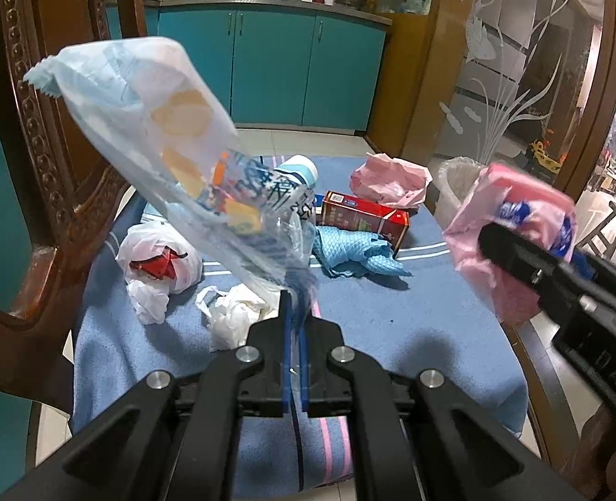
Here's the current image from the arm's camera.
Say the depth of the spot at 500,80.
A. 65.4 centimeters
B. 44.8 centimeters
A.
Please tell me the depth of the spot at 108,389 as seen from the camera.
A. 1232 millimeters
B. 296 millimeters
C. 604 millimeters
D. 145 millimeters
D.
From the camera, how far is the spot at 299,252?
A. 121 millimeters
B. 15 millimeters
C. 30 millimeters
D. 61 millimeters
A.
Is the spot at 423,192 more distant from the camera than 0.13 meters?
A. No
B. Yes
B.
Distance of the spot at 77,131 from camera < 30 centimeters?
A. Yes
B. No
A.
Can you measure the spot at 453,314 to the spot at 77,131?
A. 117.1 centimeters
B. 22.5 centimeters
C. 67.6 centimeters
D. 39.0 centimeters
D.
